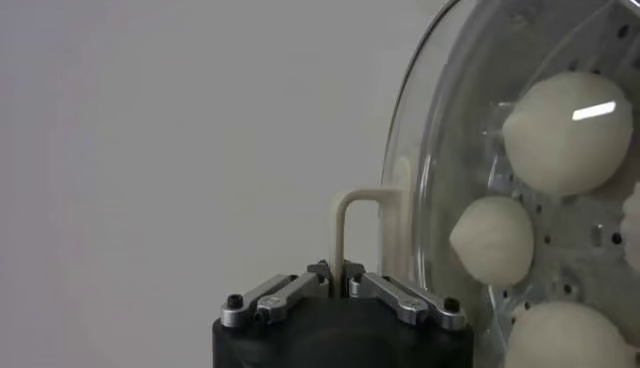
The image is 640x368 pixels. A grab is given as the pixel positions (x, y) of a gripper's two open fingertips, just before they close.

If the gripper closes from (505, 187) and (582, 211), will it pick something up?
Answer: No

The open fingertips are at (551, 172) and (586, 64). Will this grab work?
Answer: No

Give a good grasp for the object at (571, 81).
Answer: [[537, 196], [570, 67]]

